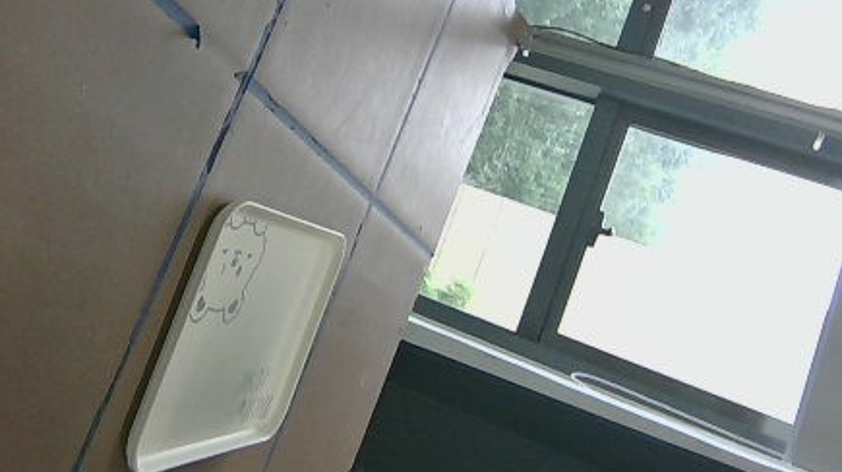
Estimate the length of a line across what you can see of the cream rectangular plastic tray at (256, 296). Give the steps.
Actual span ≈ 22.7 cm
Edges: (193, 462), (287, 216)
Span in the image = √((287 - 193)² + (462 - 216)²) = 263 px
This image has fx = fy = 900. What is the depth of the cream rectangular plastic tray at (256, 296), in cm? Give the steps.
Distance = focal length · actual span / span in the image = 900 · 22.7 / 263 = 77.7 cm
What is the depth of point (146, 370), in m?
0.67
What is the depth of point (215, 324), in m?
0.75
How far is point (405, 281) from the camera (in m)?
1.30
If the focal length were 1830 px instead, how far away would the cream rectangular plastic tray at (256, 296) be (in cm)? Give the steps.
Distance = focal length · actual span / span in the image = 1830 · 22.7 / 263 = 158.0 cm
